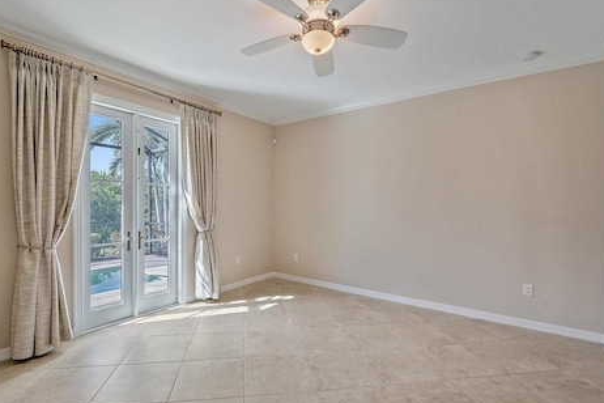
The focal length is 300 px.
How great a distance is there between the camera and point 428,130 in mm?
3840

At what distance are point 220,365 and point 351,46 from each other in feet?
9.72

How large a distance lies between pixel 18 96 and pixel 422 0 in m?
3.19

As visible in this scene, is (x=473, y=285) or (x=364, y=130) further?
(x=364, y=130)

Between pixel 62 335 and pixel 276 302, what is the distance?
2.25 meters

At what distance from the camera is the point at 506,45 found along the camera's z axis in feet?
9.32

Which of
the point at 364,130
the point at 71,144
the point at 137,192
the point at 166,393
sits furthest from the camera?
the point at 364,130

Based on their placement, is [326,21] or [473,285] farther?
[473,285]

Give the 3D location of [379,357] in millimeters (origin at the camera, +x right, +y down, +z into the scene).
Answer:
(644, 1323, 2579)

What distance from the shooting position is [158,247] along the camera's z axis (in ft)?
11.8

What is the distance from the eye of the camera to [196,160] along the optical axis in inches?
151

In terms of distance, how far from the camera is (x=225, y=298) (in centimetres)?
404

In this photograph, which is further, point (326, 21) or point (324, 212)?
point (324, 212)

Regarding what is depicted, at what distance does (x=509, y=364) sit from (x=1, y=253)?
13.8ft

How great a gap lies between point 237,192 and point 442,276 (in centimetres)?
298

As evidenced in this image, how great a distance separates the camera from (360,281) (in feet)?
14.3

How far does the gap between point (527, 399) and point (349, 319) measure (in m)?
1.64

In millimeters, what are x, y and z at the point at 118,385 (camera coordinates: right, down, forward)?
(-1327, 1319, 2079)

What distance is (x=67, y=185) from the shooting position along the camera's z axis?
8.56 feet

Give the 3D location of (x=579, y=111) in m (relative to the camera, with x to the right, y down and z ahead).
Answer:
(2.61, -0.84, 3.05)

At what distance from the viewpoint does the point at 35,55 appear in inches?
97.0

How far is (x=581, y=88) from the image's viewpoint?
305 centimetres

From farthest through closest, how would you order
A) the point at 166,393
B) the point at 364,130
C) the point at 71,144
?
the point at 364,130, the point at 71,144, the point at 166,393
